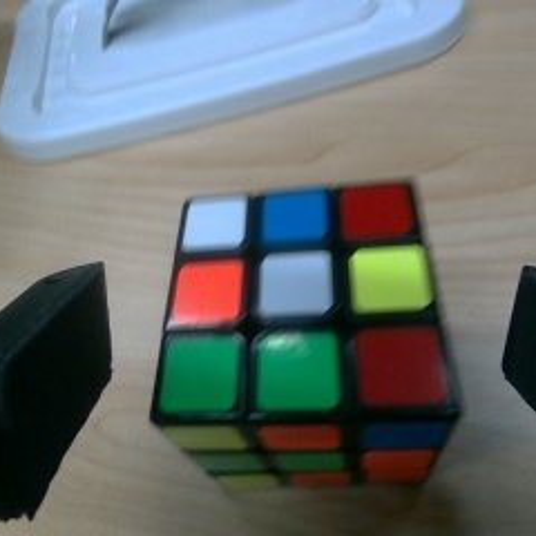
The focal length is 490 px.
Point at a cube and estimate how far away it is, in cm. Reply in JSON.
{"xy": [300, 336], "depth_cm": 9.2}
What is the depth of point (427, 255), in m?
0.098
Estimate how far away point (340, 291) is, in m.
0.096
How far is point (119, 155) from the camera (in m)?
0.224
